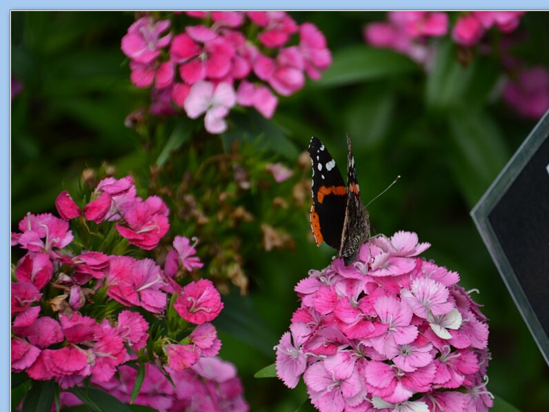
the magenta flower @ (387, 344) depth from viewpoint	30.3 cm
